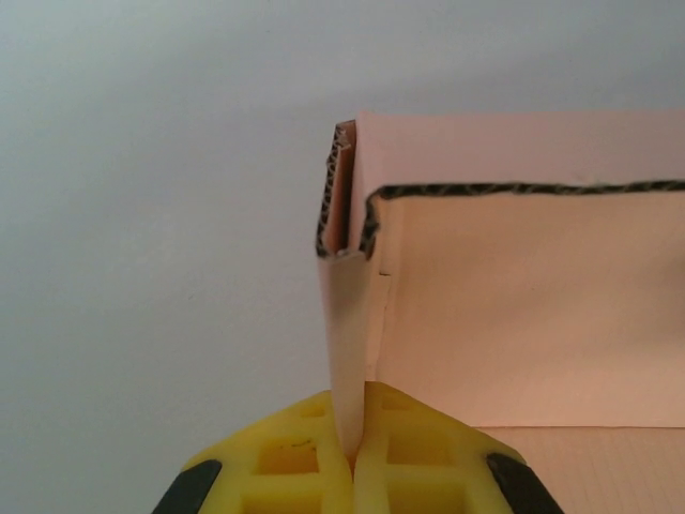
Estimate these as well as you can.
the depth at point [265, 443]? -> 7.0 cm
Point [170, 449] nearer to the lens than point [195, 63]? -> yes
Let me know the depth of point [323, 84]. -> 15.2 cm
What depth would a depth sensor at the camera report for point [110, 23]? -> 15.5 cm
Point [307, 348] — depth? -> 13.7 cm
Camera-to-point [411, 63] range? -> 15.4 cm
